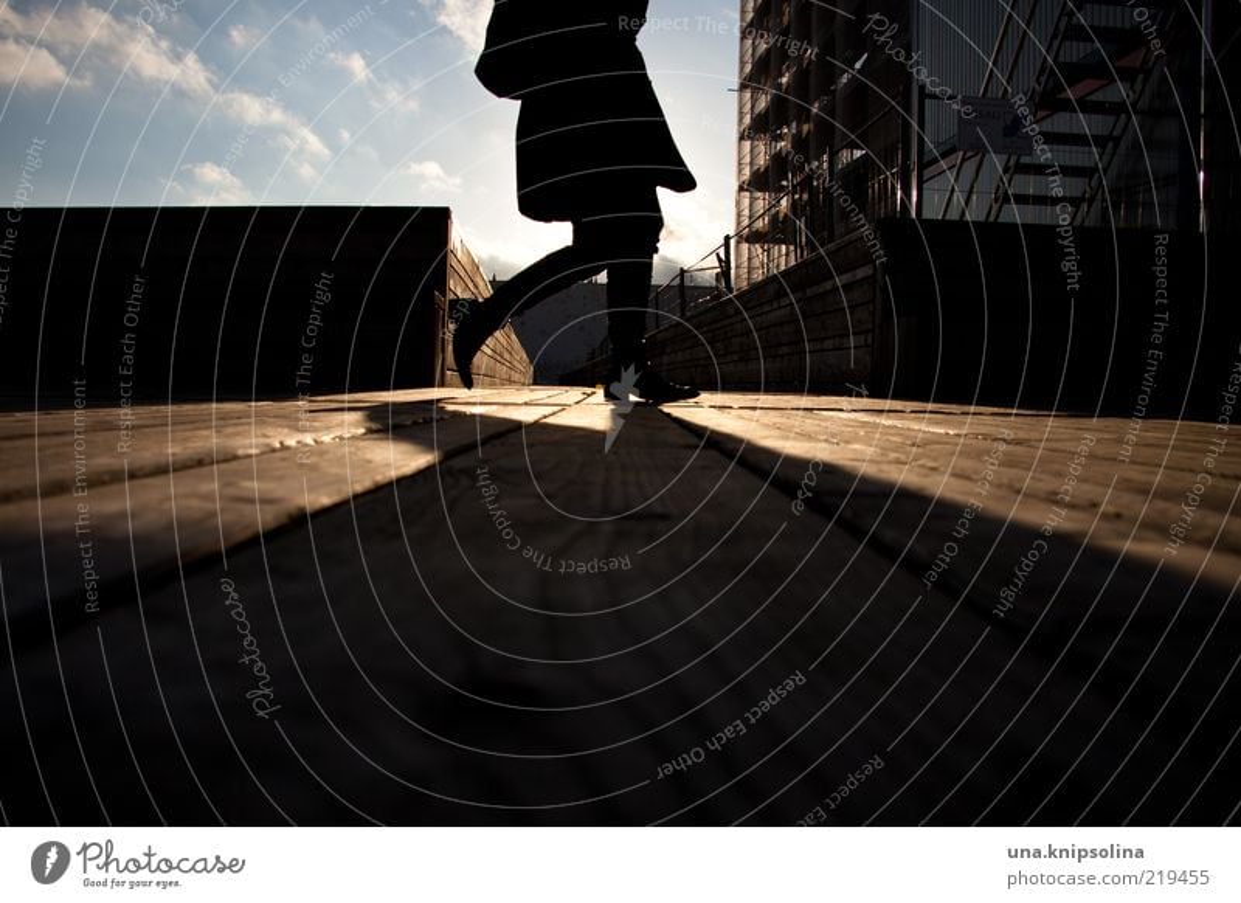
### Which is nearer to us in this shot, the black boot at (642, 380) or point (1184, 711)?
point (1184, 711)

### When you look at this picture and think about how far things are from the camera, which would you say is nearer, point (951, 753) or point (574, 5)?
point (951, 753)

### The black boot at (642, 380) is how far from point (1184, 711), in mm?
1683

